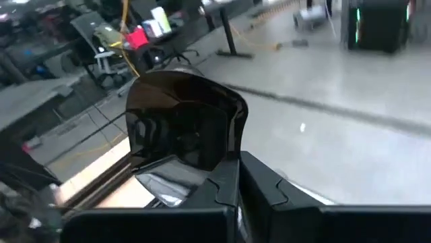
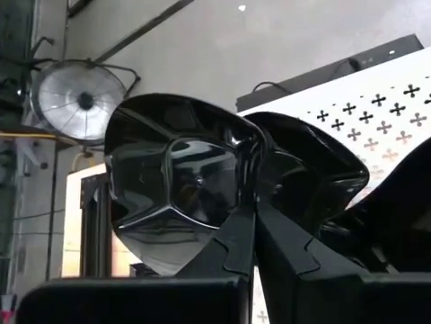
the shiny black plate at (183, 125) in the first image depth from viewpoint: 14 cm
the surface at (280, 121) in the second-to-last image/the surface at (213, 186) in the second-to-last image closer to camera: the surface at (213, 186) in the second-to-last image
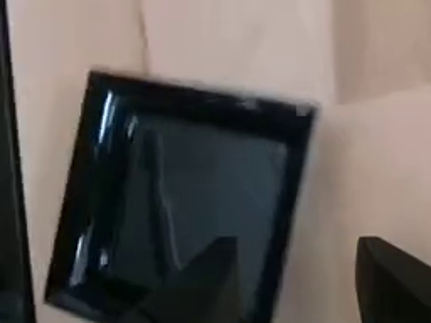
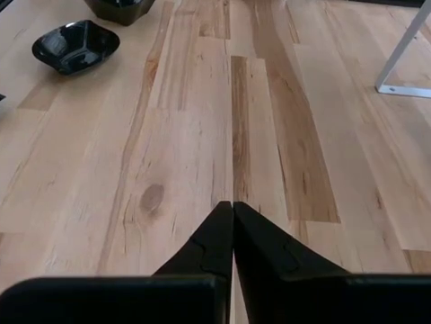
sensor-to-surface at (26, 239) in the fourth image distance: 20 cm
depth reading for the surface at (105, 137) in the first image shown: 253 cm
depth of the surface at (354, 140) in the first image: 150 cm
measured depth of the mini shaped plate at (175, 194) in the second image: 14 cm
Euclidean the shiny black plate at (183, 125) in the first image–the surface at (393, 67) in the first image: 254 cm
